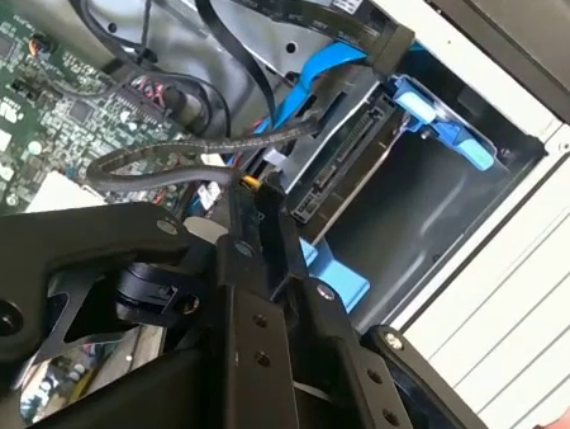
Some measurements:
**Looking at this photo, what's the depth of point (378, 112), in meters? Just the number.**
0.207

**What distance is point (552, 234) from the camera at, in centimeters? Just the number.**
39.3

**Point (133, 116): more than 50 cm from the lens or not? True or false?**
false

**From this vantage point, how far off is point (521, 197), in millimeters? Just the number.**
206

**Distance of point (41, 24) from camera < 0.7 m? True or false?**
true

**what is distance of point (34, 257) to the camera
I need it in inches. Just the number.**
3.1

